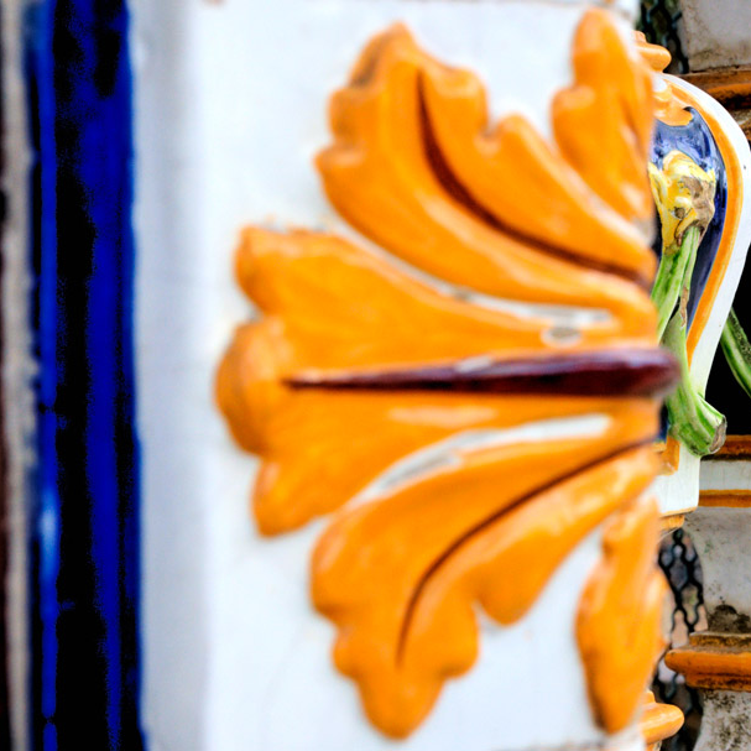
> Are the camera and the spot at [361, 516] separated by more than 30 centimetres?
Yes.
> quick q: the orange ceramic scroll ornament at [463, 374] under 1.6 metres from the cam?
Yes.
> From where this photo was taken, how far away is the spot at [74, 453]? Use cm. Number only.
71
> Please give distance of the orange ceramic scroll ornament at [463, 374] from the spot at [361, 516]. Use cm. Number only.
5
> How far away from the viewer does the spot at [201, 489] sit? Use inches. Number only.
27
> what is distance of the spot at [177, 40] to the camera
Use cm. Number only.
70
